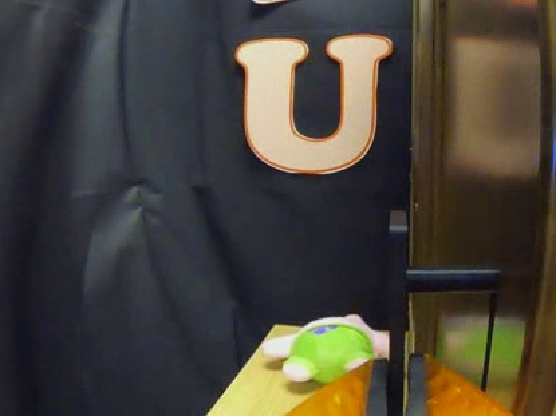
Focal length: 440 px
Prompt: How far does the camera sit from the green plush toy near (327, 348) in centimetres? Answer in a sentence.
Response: The distance from the camera to the green plush toy near (327, 348) comes out to 65.4 cm.

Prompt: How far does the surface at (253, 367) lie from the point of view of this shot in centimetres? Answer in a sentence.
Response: From where the picture was taken, the surface at (253, 367) is about 72.3 cm away.

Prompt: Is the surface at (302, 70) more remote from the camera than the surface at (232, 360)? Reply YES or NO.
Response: NO

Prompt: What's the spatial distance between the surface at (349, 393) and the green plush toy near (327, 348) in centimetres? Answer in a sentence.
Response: The real-world distance between the surface at (349, 393) and the green plush toy near (327, 348) is approximately 57.8 cm.

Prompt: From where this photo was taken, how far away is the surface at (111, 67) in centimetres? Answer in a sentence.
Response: Looking through the camera, the surface at (111, 67) is about 83.0 cm away.

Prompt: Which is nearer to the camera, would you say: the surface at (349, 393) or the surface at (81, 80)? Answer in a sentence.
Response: Of the surface at (349, 393) and the surface at (81, 80), the one in front from the camera's view is the surface at (349, 393).

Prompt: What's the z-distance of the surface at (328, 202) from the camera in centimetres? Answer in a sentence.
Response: In this image, the depth of the surface at (328, 202) is roughly 92.0 cm.

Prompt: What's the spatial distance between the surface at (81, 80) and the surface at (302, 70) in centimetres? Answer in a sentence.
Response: The real-world distance between the surface at (81, 80) and the surface at (302, 70) is approximately 46.4 cm.

